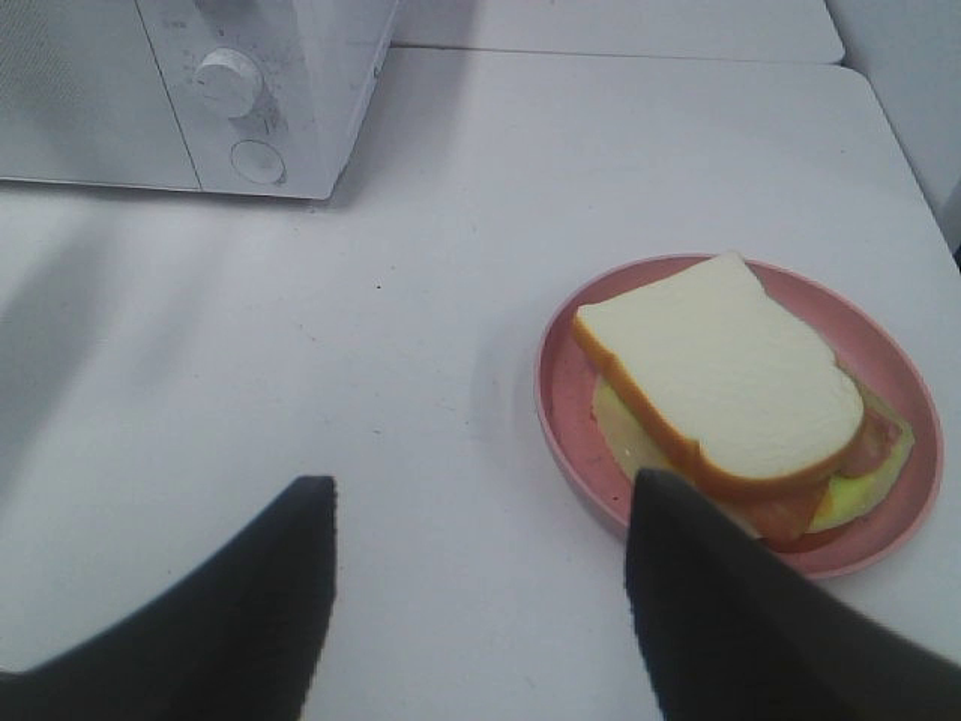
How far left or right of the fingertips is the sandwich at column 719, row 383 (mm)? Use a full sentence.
The TCP must translate sideways to align with the sandwich at column 719, row 383, by 121 millimeters right.
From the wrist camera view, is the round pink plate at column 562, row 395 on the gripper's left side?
Nope.
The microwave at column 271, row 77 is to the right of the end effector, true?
Nope.
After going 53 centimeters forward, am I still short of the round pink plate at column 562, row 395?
Nope.
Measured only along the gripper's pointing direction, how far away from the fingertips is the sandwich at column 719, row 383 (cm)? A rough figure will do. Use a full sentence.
Along the gripper's pointing direction, the sandwich at column 719, row 383 lies ahead of the fingertips by 23 centimeters.
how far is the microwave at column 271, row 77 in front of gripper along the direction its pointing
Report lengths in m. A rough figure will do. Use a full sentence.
The forward offset of the microwave at column 271, row 77 from the gripper's fingertips along the approach axis is 0.38 meters.
